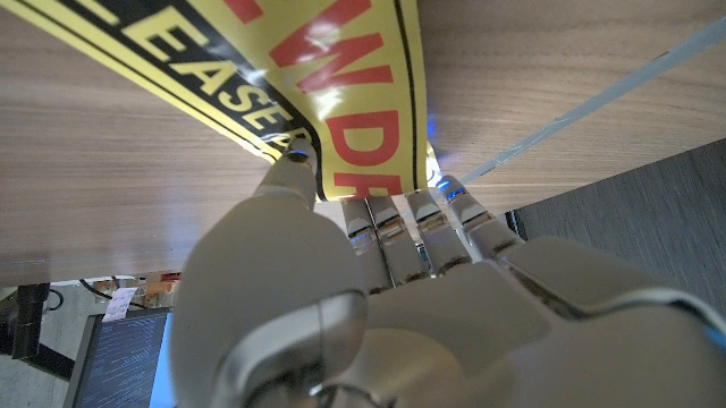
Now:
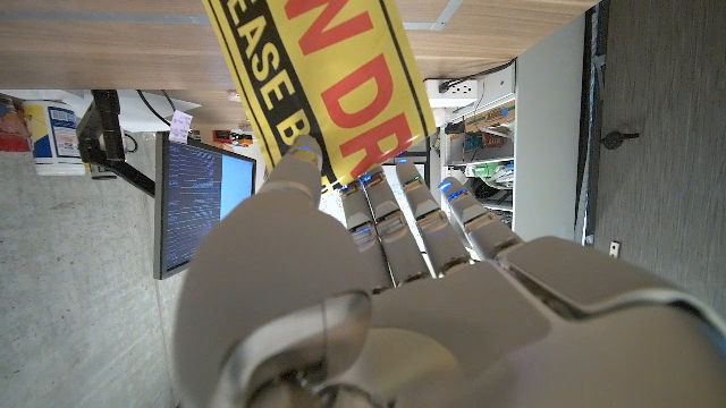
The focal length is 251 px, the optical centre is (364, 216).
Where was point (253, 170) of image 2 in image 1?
hidden
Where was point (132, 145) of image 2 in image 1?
[56, 300]
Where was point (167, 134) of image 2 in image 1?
[102, 316]
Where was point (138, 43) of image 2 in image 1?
[87, 263]
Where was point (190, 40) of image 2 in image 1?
[145, 256]
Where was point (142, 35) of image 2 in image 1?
[93, 260]
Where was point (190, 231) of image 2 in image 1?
out of view
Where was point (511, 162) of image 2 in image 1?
hidden
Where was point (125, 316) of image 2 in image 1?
out of view
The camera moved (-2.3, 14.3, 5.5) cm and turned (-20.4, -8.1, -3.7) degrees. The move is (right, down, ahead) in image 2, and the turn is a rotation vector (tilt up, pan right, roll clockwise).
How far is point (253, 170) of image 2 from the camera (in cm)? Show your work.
Same point in image 1: hidden, so can't triangulate
Estimated depth ~ 122.7 cm
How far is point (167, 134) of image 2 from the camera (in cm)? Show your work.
Same point in image 1: (102, 316)
Lens distortion: small, but non-square pixels can throw off triangulation
Estimated depth ~ 66.5 cm
